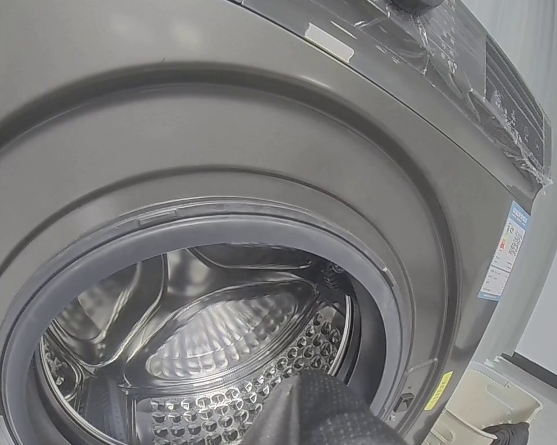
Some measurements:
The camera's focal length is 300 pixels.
- how much farther the drum at pixel (198, 350) is than point (220, 49): 36.8 cm
- how much farther point (544, 82) is than point (313, 103): 101.1 cm
- how much farther point (397, 313) is than point (321, 192): 4.8 cm
- how much farther point (341, 121) is than point (147, 139): 3.3 cm
- point (544, 82)–point (397, 313) distance: 184.9 cm
- the drum at pixel (198, 350) → point (220, 49) length: 49.7 cm
- real distance point (147, 139) to point (321, 192): 10.8 cm
